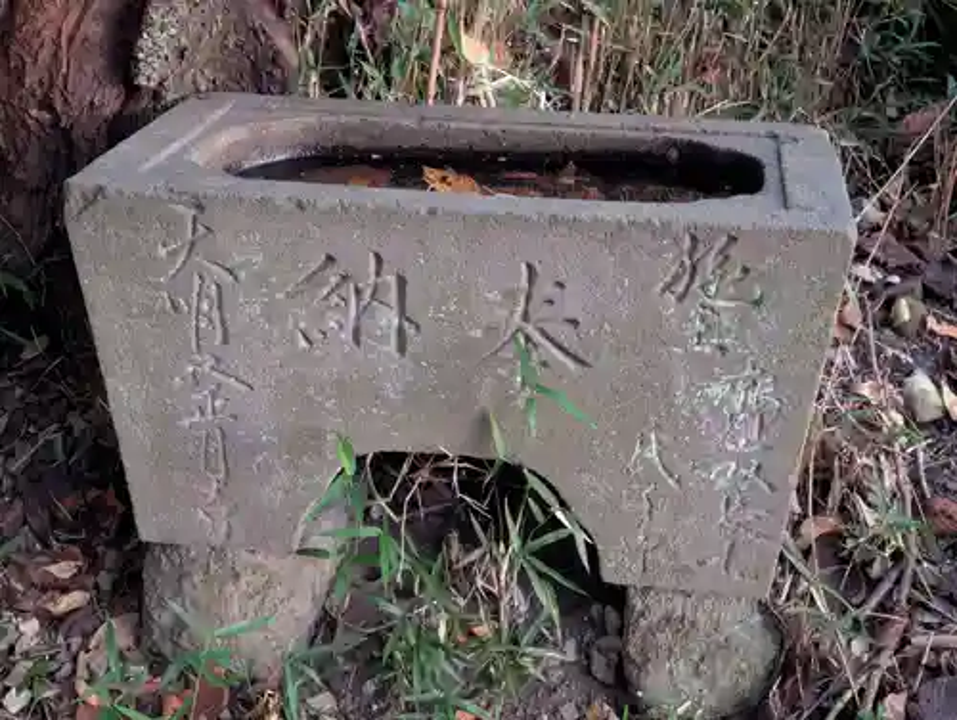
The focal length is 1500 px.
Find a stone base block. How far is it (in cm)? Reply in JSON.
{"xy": [232, 600], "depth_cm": 148.2}
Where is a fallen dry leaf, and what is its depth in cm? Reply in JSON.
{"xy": [450, 180], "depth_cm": 148.4}
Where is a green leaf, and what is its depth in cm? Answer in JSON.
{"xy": [242, 627], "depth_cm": 142.2}
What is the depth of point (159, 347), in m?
1.335
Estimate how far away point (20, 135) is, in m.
1.631
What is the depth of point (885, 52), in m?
2.215
